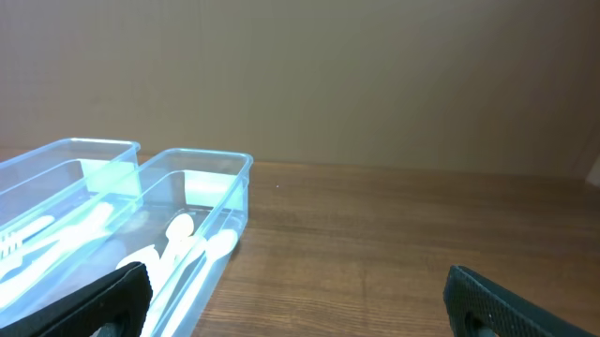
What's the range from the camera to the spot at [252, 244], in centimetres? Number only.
39.9

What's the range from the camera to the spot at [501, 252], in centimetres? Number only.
40.0

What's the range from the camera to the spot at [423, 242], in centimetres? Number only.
41.4

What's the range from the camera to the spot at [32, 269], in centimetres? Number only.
34.7

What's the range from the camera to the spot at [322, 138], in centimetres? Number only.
61.6

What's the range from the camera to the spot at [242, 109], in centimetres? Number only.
60.3

